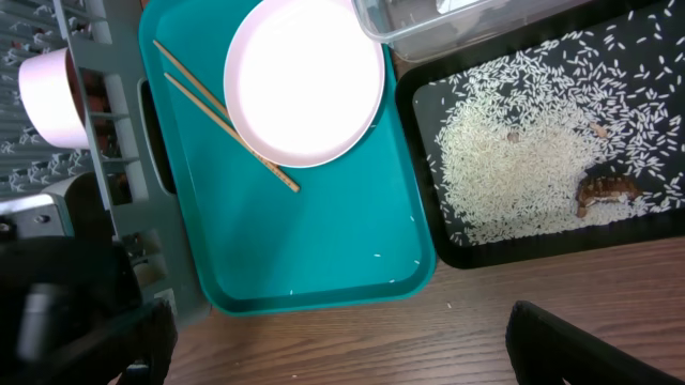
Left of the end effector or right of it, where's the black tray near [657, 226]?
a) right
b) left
a
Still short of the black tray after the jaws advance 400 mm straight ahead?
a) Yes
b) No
b
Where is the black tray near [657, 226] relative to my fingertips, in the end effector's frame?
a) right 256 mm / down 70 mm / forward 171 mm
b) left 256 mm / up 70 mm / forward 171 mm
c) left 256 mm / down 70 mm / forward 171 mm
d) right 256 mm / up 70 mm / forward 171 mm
a
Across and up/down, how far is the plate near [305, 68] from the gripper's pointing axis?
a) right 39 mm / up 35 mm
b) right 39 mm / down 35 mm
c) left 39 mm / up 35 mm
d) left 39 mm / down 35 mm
c
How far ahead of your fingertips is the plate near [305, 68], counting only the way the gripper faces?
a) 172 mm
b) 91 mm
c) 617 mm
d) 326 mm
d
